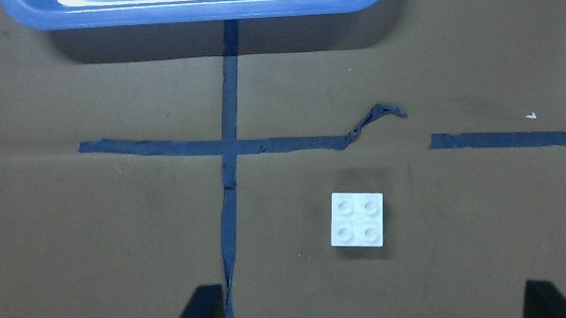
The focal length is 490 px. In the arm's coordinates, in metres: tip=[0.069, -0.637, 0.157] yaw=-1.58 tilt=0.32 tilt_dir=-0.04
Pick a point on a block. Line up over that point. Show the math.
Block: pixel (355, 211)
Where the gripper would land: (353, 257)
Offset right in the image ≈ 0.002 m
Offset up in the image ≈ 0.028 m
Image right, in the arm's axes = (cos(yaw), sin(yaw)) = (cos(-1.58), sin(-1.58)) = (-0.009, -1.000)
Image up, in the arm's axes = (-sin(yaw), cos(yaw)) = (1.000, -0.009)
Move = offset right × image right + offset up × image up = 0.002 × (-0.009, -1.000) + 0.028 × (1.000, -0.009) = (0.028, -0.002) m
Target = tip + move = (0.069, -0.637) + (0.028, -0.002) = (0.097, -0.639) m
Length of the move = √(0.028² + (-0.002)²) = 0.028 m
Lined up before the move (within 0.02 m)? 0.028 ≥ 0.02, so no
